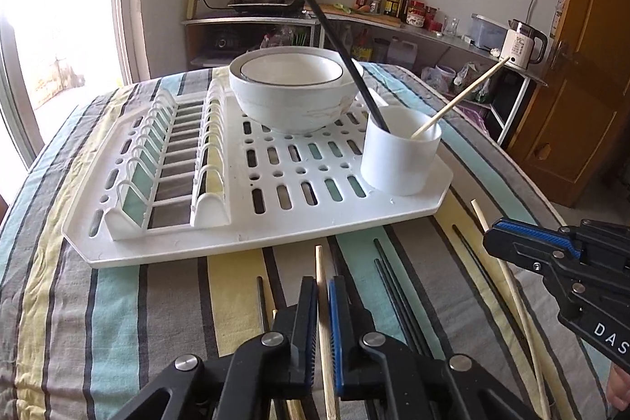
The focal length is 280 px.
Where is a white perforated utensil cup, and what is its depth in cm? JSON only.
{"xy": [394, 162], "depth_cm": 22.7}
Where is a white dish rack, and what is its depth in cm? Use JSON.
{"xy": [186, 176], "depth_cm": 24.7}
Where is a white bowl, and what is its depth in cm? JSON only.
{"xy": [294, 108], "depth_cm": 25.6}
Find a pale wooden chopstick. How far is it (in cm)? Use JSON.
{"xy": [432, 121], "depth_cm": 23.6}
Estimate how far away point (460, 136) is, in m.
0.376
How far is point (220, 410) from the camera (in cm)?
4.9
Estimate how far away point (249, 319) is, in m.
0.172
